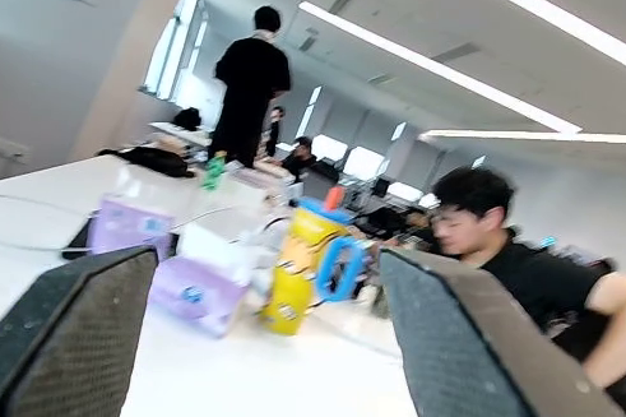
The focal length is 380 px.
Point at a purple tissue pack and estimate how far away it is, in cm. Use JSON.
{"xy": [120, 227], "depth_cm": 51.9}
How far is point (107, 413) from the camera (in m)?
0.075
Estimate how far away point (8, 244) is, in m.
0.529
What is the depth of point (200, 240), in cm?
53.7
